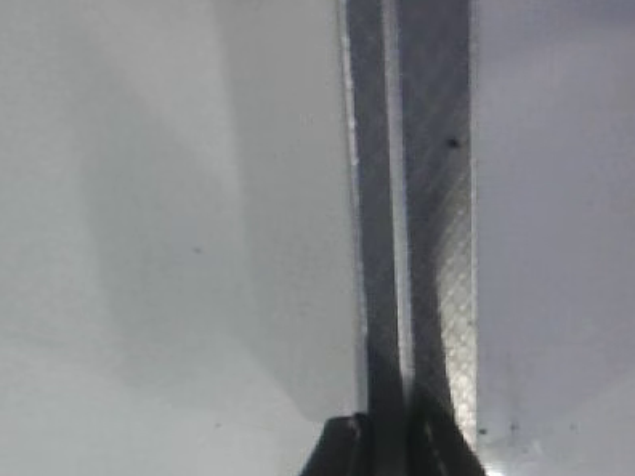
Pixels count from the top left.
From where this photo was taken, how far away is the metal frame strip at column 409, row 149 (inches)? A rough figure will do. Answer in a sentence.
The camera sees the metal frame strip at column 409, row 149 at a depth of 5 inches.
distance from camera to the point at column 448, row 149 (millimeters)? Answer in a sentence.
The point at column 448, row 149 appears at a camera distance of 116 millimeters.
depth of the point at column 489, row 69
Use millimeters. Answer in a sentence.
The camera is separated from the point at column 489, row 69 by 113 millimeters.
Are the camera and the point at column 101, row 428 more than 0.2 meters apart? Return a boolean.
False
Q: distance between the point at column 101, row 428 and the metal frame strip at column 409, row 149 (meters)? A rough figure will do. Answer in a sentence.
The segment joining the point at column 101, row 428 and the metal frame strip at column 409, row 149 has a length of 0.07 meters.
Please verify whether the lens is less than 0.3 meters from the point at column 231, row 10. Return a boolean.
True
